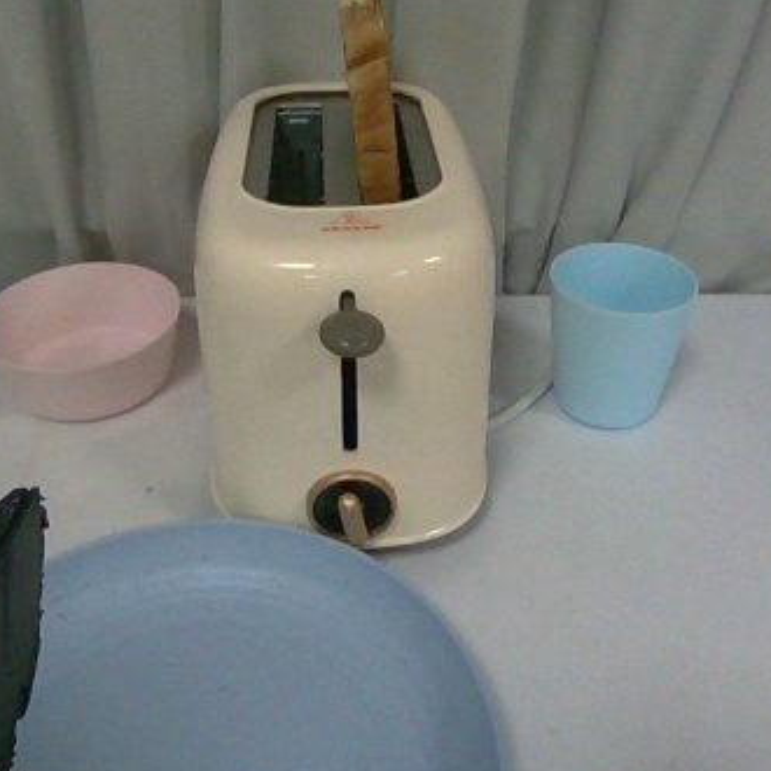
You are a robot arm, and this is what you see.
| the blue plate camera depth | 374 mm |
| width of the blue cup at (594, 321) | 65 mm |
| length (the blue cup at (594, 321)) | 101 mm |
